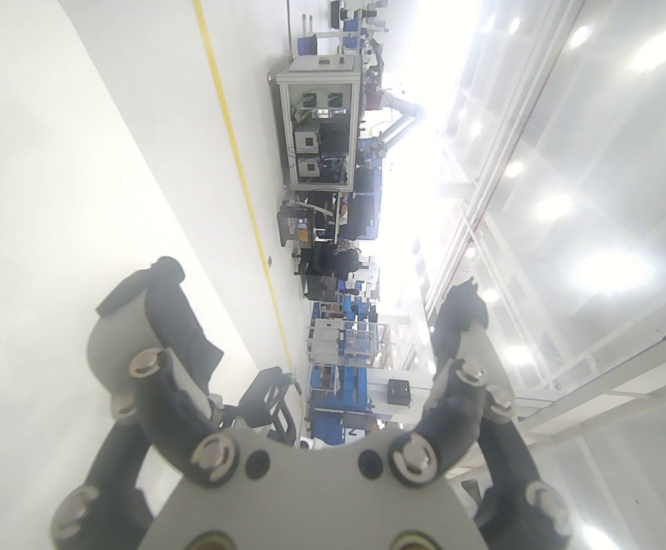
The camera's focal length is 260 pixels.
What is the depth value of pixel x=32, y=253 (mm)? Around 227 millimetres.
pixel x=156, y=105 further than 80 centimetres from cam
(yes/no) yes
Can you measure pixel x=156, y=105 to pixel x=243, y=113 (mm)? Somewhere around 996 millimetres.
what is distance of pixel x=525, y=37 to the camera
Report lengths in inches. Approximately 191.7 inches.
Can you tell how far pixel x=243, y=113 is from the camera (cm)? Approximately 204.0 centimetres.
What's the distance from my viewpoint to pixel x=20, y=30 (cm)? Roughly 22.5 centimetres.
